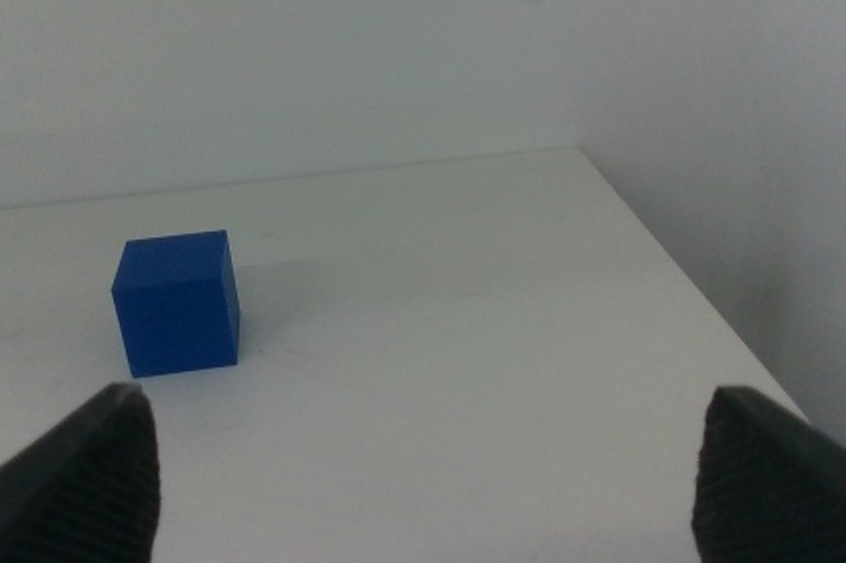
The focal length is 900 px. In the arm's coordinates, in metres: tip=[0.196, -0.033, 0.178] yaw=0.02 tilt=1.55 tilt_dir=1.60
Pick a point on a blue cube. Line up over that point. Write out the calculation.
Blue cube: at (176, 304)
Going straight down, the gripper lands: below the picture
Gap right in the picture ≈ -0.117 m
Gap up in the picture ≈ 0.285 m
Picture right, in the arm's axes = (cos(yaw), sin(yaw)) = (cos(0.02), sin(0.02)) = (1.000, 0.020)
Picture up, in the arm's axes = (-sin(yaw), cos(yaw)) = (-0.020, 1.000)
Move = gap right × picture right + gap up × picture up = -0.117 × (1.000, 0.020) + 0.285 × (-0.020, 1.000) = (-0.123, 0.283) m
Goal = tip + move = (0.196, -0.033) + (-0.123, 0.283) = (0.073, 0.250) m
Length of the move = √((-0.123)² + 0.283²) = 0.309 m
Lined up before moving (within 0.02 m)? 0.309 ≥ 0.02, so no
